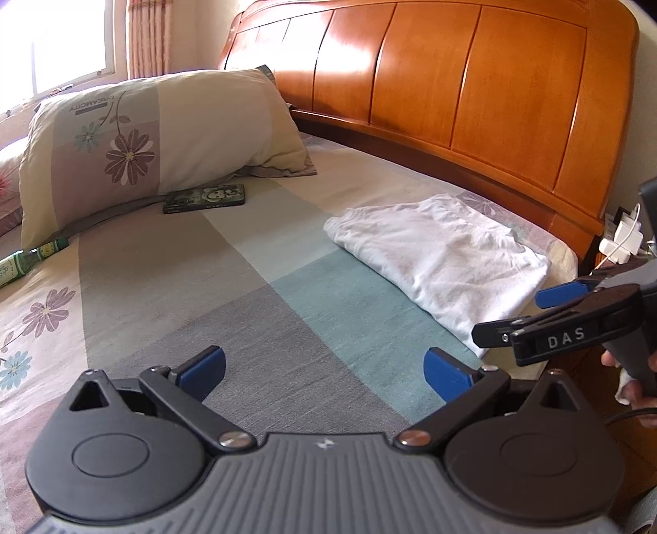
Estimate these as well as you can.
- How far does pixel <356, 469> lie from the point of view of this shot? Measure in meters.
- It's about 0.053 meters away.
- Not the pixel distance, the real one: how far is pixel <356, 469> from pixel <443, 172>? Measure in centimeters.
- About 73.0 centimeters, straight-line.
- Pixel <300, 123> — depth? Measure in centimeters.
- Close to 98.4 centimeters.
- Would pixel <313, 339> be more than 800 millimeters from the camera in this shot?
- no
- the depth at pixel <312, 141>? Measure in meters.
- Depth: 0.857 meters.
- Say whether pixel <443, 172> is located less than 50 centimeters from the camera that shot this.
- no
